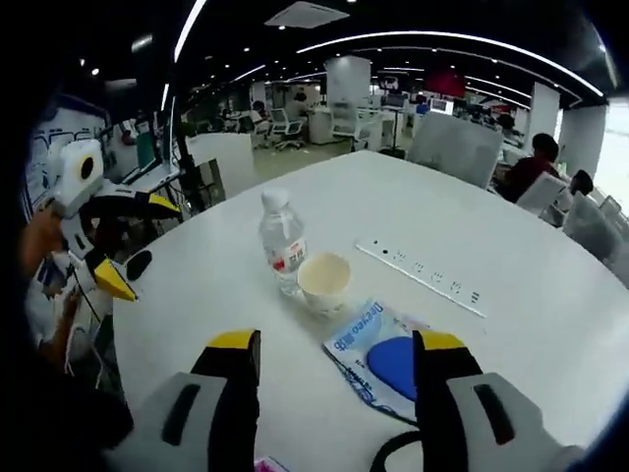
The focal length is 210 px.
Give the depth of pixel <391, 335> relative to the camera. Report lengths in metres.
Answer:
0.265 m.
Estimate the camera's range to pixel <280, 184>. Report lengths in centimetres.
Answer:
70.1 cm.
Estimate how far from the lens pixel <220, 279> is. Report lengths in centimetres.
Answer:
36.8 cm.
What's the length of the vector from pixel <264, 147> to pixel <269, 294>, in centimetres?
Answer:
453.3 cm.
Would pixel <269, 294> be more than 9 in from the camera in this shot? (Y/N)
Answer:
Y.
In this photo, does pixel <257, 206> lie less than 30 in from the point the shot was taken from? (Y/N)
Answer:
Y.
